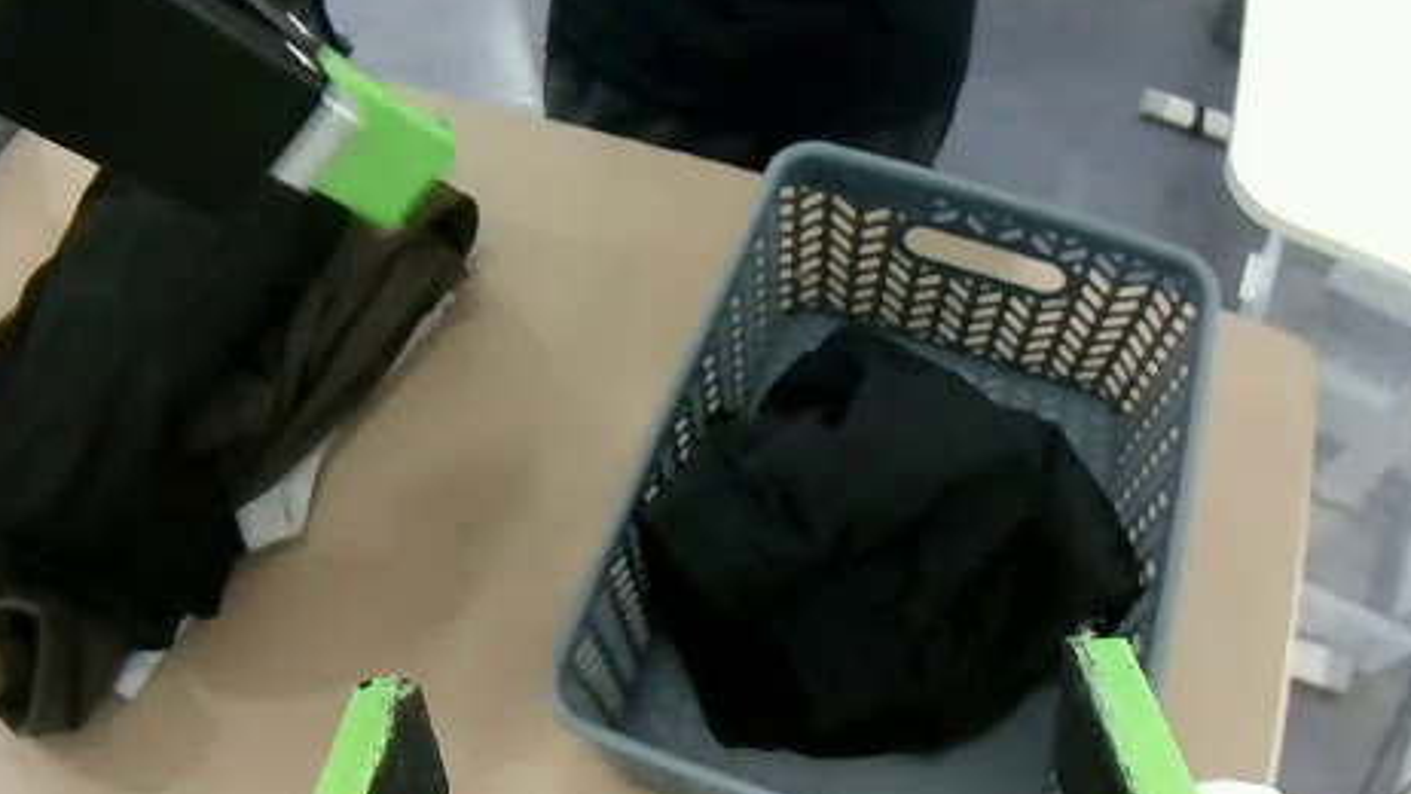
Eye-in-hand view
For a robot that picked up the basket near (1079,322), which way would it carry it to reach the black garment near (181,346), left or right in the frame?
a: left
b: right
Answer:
a: left
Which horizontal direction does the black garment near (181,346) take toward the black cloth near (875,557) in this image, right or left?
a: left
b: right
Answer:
b: right
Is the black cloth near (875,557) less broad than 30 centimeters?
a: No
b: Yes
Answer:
b: Yes
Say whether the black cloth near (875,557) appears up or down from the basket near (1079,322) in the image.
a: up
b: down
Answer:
b: down
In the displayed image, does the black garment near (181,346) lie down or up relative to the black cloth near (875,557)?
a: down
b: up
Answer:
b: up
